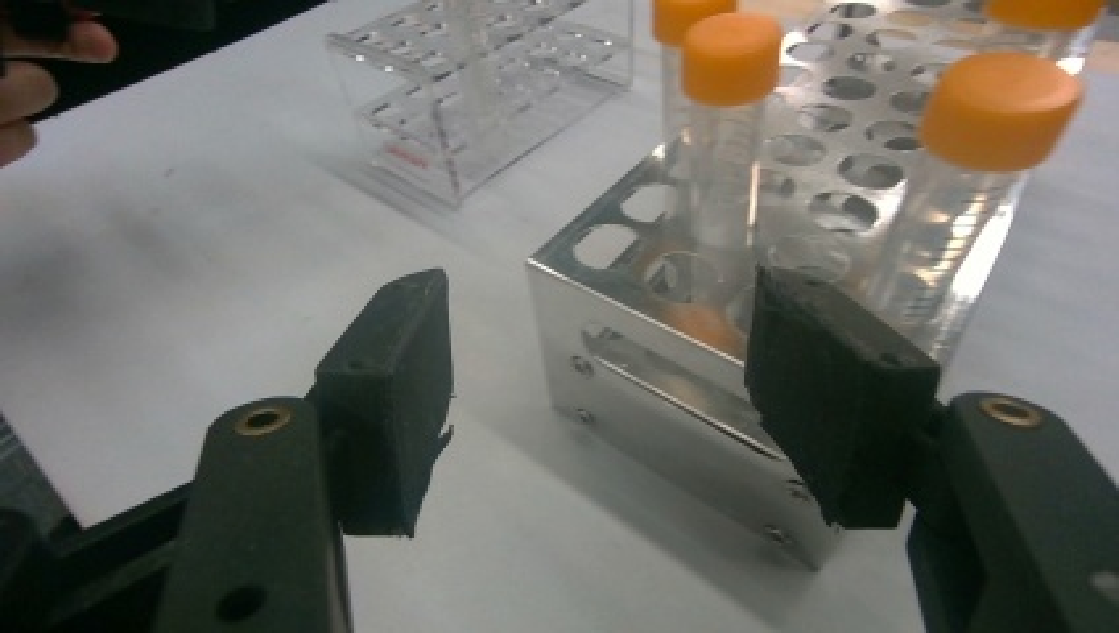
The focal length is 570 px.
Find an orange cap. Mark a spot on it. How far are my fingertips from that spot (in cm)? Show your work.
Where the fingertips would meet: pixel (603, 360), depth ≈ 11.2 cm
Orange cap: pixel (1004, 98), depth ≈ 9.2 cm
Forward = object depth − fingertip depth = 9.2 − 11.2 = -2.0 cm
Right of the fingertips ≈ 6.4 cm
Down from the fingertips ≈ -4.4 cm
Distance = √(forward² + right² + down²) = √((-2.0)² + 6.4² + (-4.4)²) = 8.0 cm
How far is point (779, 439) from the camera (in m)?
0.10
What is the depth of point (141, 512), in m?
0.07
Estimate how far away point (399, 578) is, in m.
0.18
